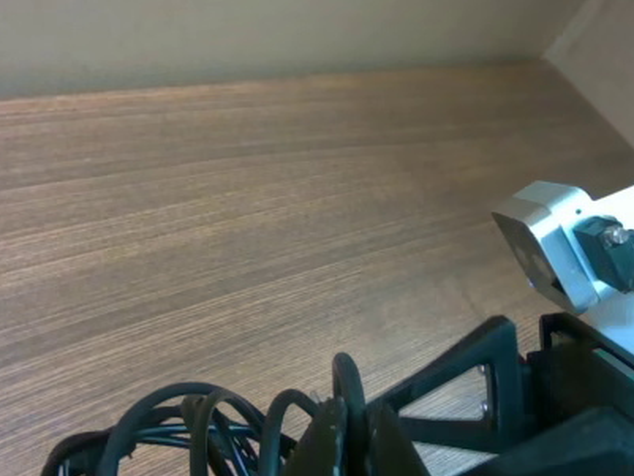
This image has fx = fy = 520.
Input: please estimate depth for the surface at column 457, row 298
(Unit: centimetres)
Output: 46.7
Input: How far is the surface at column 146, row 217 from where the picture was taken? (Unit: centimetres)
Output: 41.9
Input: distance camera the surface at column 331, row 165
(Unit: centimetres)
Output: 51.8
Input: distance from camera to the surface at column 383, row 288? (Unit: centimetres)
Output: 44.8
